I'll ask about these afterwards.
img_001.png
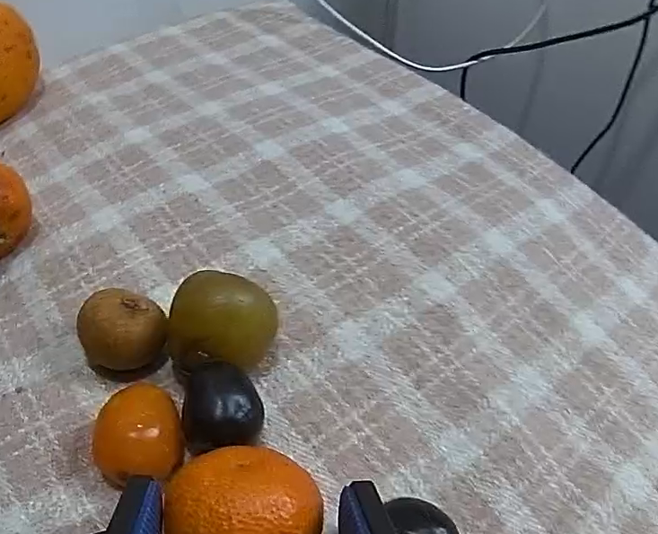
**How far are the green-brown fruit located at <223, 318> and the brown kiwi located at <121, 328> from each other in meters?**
0.031 m.

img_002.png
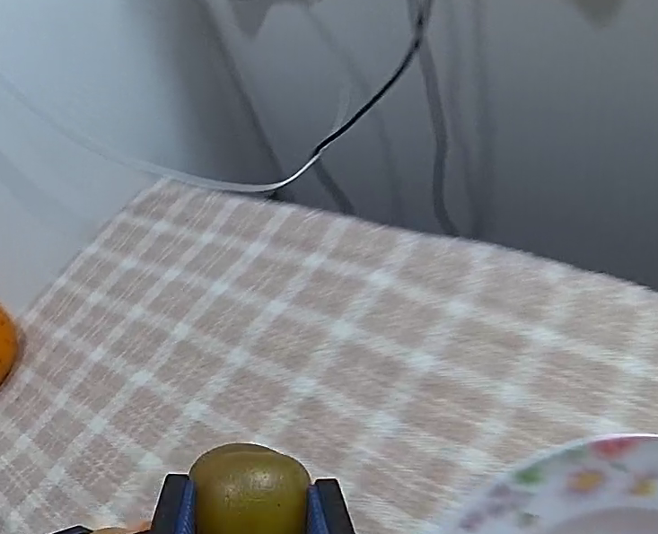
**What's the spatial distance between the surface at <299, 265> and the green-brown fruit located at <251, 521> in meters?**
0.242 m.

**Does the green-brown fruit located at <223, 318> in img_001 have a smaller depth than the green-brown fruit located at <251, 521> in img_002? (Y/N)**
N.

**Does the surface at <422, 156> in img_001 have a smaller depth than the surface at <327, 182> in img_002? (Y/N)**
Y.

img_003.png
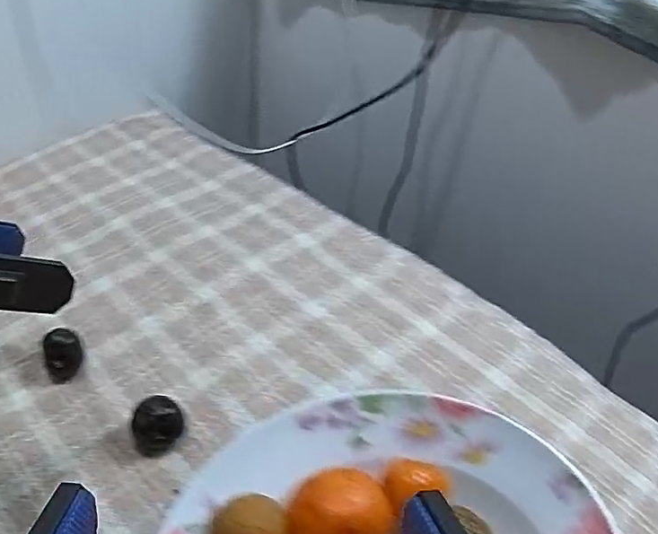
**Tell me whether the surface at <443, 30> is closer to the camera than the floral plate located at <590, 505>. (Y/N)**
N.

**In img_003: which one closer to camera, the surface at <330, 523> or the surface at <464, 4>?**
The surface at <330, 523>.

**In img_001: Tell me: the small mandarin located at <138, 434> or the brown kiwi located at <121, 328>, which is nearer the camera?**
The small mandarin.

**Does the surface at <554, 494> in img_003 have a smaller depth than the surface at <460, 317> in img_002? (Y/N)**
Y.

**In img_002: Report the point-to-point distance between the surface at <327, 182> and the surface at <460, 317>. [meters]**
0.338 m.

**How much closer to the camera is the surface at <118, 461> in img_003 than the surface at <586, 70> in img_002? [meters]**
0.127 m.

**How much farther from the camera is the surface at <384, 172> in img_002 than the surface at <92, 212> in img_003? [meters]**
0.175 m.

